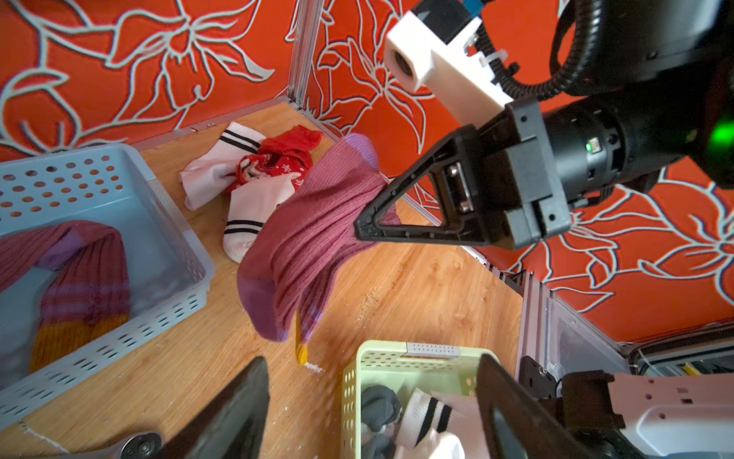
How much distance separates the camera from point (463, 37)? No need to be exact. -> Approx. 171 millimeters
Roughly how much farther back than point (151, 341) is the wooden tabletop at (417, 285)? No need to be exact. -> Approx. 190 millimeters
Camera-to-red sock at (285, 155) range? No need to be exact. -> Approx. 471 millimeters
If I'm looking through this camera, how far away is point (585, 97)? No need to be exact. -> Approx. 169 millimeters
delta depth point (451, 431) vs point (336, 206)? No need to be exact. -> Approx. 138 millimeters
